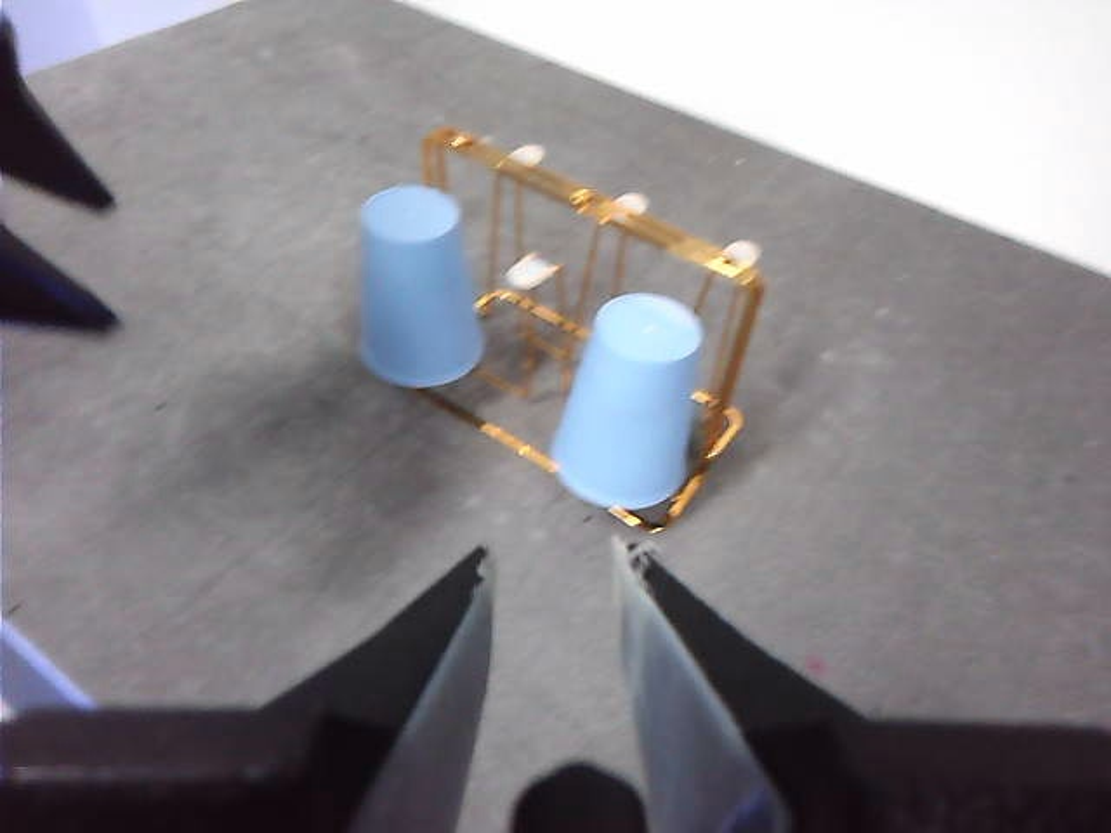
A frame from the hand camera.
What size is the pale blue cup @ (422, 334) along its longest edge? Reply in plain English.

At its longest, the pale blue cup @ (422, 334) measures roughly 12.3 centimeters.

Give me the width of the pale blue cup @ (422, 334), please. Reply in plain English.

A gripper closing on the pale blue cup @ (422, 334) needs an opening of about 6.5 centimeters.

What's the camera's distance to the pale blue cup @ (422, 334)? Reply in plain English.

Looking through the camera, the pale blue cup @ (422, 334) is about 47.4 centimeters away.

